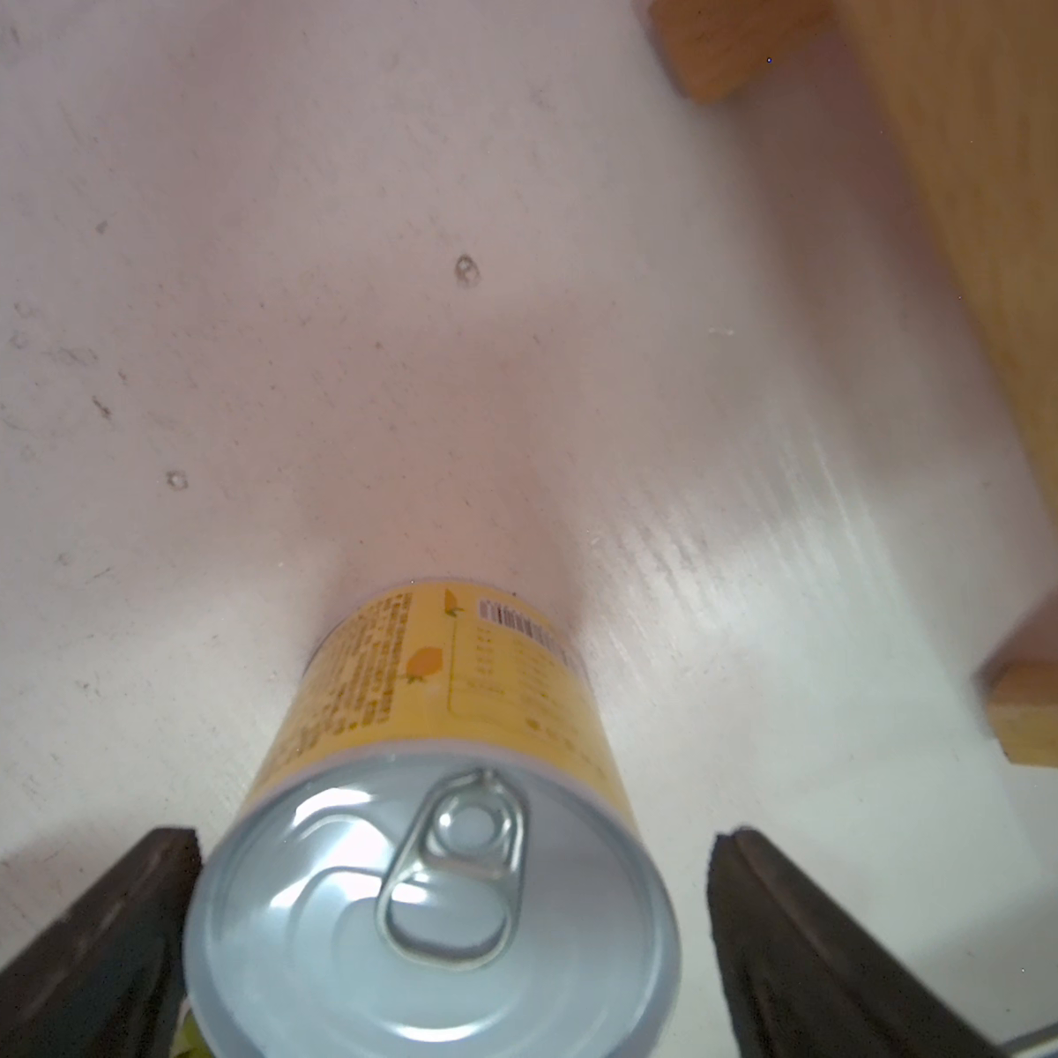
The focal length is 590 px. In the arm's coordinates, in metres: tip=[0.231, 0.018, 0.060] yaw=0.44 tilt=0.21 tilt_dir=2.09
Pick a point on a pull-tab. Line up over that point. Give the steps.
Pull-tab: pixel (456, 872)
Where the gripper would land: (473, 866)
Gap right in the image ≈ -0.003 m
Gap up in the image ≈ 0.003 m
Image right, in the arm's axes = (cos(yaw), sin(yaw)) = (cos(0.44), sin(0.44)) = (0.905, 0.426)
Image up, in the arm's axes = (-sin(yaw), cos(yaw)) = (-0.426, 0.905)
Move = gap right · image right + gap up · image up = -0.003 · (0.905, 0.426) + 0.003 · (-0.426, 0.905) = (-0.004, 0.001) m
Target = tip + move = (0.231, 0.018) + (-0.004, 0.001) = (0.227, 0.019) m
Distance to move = √((-0.004)² + 0.001²) = 0.004 m
Lined up to begin with (within 0.02 m)? 0.004 < 0.02, so yes
